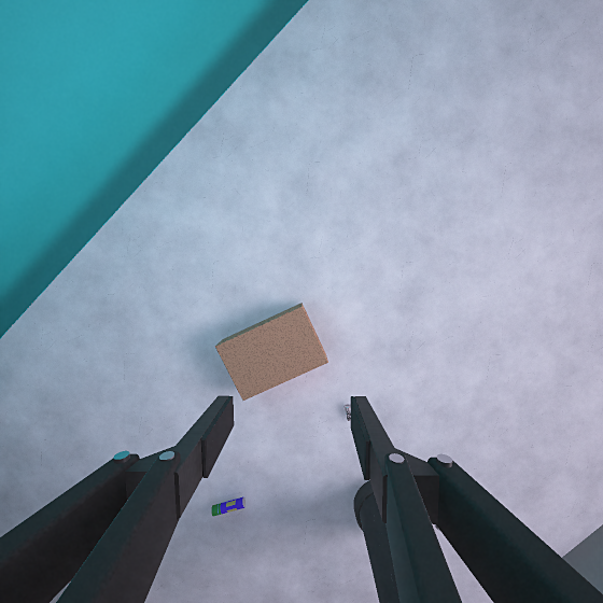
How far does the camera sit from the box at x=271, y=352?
about 378 mm

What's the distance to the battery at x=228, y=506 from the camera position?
about 432 mm

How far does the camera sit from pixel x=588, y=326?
about 416 mm

